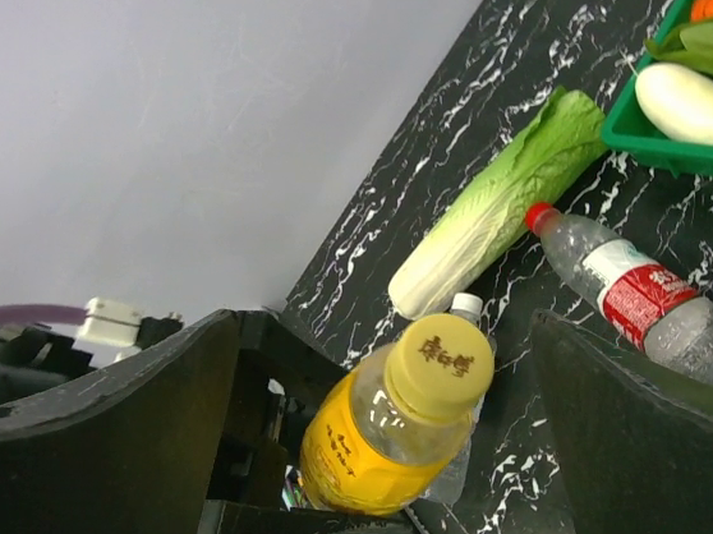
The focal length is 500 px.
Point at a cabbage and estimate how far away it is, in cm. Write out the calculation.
Pixel: (553, 151)
Edges: (400, 314), (594, 105)
Span in the image = √((594 − 400)² + (314 − 105)²) = 285 px
Real span ≈ 29.2 cm
Depth = focal length × real span / span in the image = 500 × 29.2 / 285 = 51.2 cm
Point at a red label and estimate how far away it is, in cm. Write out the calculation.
Pixel: (647, 291)
Edges: (616, 327), (671, 273)
Span in the image = √((671 − 616)² + (327 − 273)²) = 77 px
Real span ≈ 5.7 cm
Depth = focal length × real span / span in the image = 500 × 5.7 / 77 = 37.0 cm
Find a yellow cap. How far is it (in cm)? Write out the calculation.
Pixel: (440, 368)
Edges: (408, 414), (471, 323)
Span in the image = √((471 − 408)² + (414 − 323)²) = 111 px
Real span ≈ 3.4 cm
Depth = focal length × real span / span in the image = 500 × 3.4 / 111 = 15.3 cm
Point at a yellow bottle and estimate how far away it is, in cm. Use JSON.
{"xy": [391, 426], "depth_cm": 17.1}
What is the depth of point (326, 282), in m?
0.778
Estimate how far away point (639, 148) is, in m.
0.431
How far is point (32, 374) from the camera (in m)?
0.217
